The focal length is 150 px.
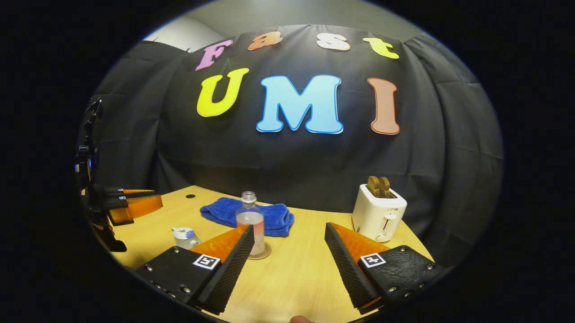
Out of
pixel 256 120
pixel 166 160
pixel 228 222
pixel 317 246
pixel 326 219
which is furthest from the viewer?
pixel 166 160

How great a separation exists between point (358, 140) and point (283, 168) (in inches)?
13.29

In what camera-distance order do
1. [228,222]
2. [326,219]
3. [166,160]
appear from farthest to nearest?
[166,160] → [326,219] → [228,222]

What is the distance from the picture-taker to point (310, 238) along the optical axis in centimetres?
39.6

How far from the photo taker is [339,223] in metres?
0.477

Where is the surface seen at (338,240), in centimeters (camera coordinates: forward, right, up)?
(10.1, 4.3, -7.2)

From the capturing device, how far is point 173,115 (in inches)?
29.32

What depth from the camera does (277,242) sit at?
14.82 inches

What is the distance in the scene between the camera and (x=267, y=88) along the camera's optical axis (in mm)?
569

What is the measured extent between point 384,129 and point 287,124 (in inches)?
16.17

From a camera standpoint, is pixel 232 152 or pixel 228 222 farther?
pixel 232 152

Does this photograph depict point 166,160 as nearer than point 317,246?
No

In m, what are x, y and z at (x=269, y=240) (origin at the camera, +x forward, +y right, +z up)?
(0.381, -0.057, -0.262)

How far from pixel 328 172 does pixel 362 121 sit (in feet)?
0.907

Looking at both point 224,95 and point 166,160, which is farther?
point 166,160

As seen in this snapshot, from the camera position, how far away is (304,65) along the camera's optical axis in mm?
518

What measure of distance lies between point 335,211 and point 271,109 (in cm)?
57.9

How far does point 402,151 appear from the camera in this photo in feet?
1.523

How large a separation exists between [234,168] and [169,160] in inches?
26.22

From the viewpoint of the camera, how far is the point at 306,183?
0.594 meters

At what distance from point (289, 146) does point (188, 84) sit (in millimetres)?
923

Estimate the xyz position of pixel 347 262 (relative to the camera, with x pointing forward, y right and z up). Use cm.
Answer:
(7.1, 4.1, -7.7)

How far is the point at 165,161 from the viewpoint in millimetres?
845
